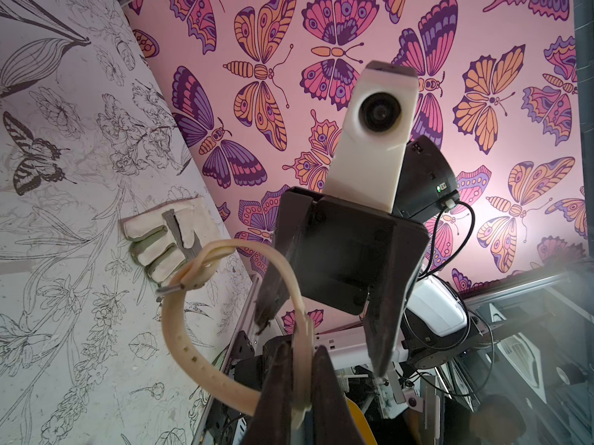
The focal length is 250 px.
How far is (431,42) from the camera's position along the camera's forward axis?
54.9 cm

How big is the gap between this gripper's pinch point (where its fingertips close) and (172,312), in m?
0.054

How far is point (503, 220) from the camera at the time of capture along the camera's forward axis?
25.92 inches

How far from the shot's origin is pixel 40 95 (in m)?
0.325

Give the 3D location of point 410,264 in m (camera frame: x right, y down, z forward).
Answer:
(0.061, 0.021, 0.133)

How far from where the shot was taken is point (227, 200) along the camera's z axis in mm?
715

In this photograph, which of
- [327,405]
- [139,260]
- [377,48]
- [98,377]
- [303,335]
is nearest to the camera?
[327,405]

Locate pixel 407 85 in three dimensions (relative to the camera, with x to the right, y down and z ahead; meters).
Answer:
(0.058, -0.068, 0.129)

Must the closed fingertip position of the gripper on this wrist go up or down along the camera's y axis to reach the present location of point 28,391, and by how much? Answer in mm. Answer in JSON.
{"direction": "down", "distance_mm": 93}

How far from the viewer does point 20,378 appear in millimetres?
230

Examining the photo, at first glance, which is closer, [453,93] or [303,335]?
[303,335]

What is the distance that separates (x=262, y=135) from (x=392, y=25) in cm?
38.0

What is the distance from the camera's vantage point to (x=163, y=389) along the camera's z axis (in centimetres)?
36.0

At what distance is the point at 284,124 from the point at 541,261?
2.610ft

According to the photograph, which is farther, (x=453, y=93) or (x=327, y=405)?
(x=453, y=93)

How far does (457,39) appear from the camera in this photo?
21.35 inches

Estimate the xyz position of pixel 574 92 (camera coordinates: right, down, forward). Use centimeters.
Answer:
(63.5, -27.9, 55.0)

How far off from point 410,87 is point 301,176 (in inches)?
21.63

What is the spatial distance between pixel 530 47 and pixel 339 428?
0.804 meters

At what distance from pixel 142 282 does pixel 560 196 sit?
951 mm

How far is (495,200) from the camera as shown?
0.644 metres

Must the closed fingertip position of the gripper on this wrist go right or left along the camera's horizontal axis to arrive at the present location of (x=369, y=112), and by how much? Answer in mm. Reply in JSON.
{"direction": "right", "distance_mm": 39}

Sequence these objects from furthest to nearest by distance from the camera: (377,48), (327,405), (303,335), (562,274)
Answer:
(562,274) → (377,48) → (303,335) → (327,405)

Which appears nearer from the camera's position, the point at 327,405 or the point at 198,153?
the point at 327,405

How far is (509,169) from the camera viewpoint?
0.615 meters

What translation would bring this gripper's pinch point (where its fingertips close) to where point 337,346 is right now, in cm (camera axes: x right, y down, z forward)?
(7.1, 16.4, 36.4)

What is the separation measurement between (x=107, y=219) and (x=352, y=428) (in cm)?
41.5
